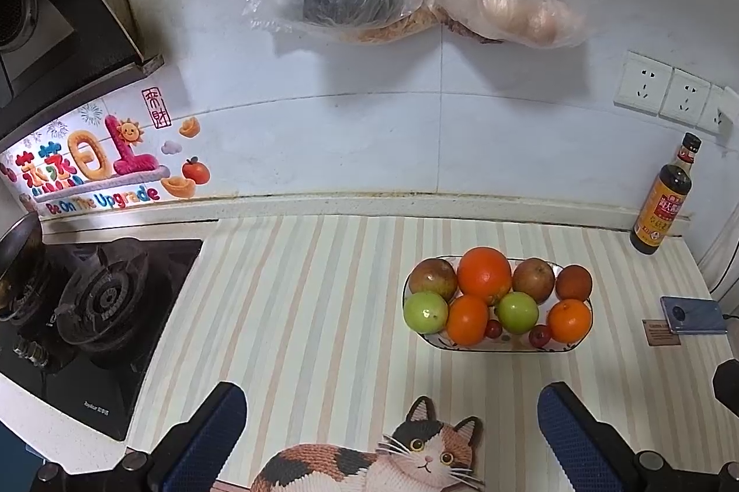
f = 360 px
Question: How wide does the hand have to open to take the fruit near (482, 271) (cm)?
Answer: 7.5

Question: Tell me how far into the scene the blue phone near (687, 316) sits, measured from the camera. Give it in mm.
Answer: 454

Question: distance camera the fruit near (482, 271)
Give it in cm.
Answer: 45.1

